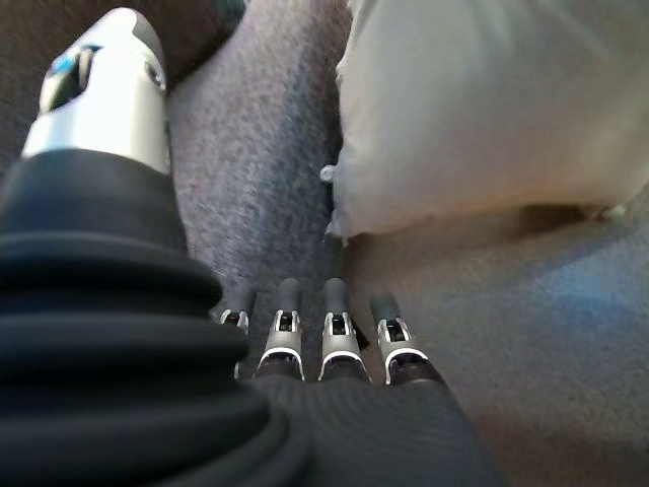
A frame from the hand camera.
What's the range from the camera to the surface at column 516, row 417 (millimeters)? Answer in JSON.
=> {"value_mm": 427}
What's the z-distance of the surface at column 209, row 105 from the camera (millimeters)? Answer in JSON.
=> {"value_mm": 436}
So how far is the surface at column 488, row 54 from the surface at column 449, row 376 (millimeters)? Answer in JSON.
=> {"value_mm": 454}
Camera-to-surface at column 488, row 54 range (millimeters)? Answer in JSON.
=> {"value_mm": 240}
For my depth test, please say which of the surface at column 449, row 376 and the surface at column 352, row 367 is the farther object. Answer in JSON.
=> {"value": "surface at column 449, row 376"}
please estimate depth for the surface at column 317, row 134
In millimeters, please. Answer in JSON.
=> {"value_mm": 345}
